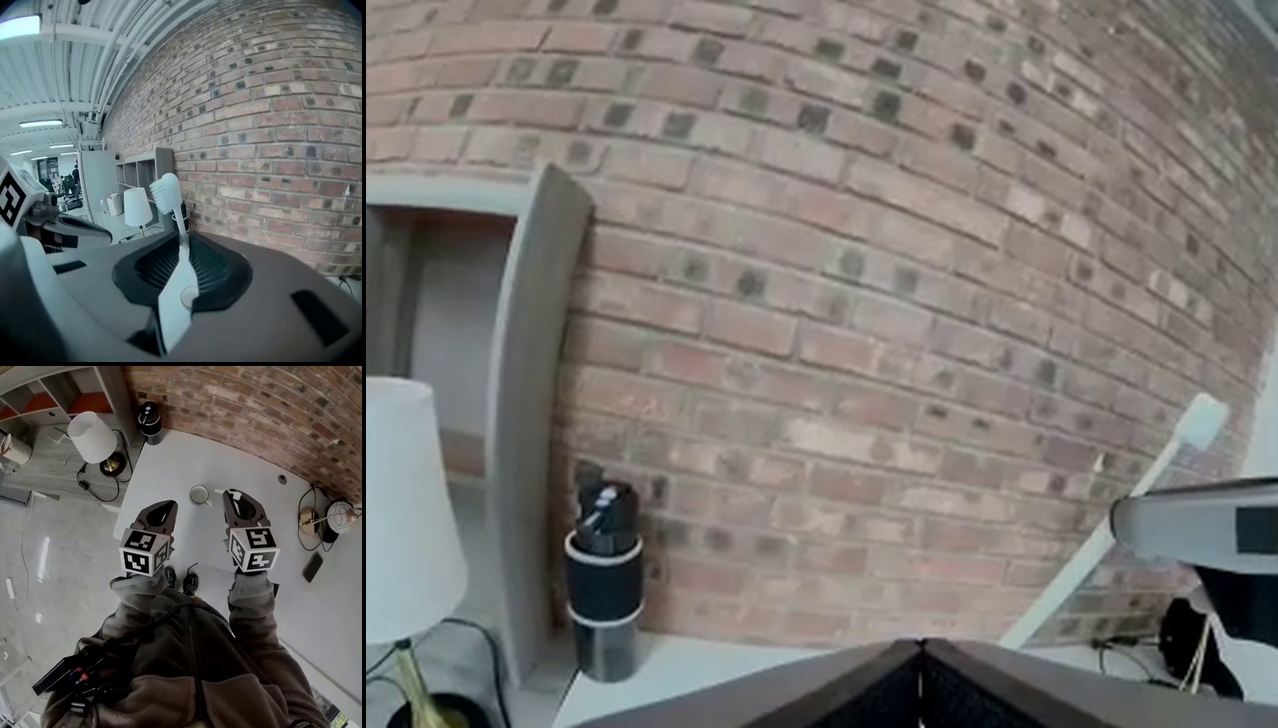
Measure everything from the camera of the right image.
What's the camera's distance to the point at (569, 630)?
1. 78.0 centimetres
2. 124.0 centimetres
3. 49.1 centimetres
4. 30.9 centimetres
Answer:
3
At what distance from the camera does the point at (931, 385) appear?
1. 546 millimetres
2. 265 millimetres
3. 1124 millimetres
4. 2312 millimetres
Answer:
1
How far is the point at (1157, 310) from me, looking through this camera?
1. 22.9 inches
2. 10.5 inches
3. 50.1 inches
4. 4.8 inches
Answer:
1
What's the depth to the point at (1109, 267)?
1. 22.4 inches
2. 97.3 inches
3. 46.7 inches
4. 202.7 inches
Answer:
1
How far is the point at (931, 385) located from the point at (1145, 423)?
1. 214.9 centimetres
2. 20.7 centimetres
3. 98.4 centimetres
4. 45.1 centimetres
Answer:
4
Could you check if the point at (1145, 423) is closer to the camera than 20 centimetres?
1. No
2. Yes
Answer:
1
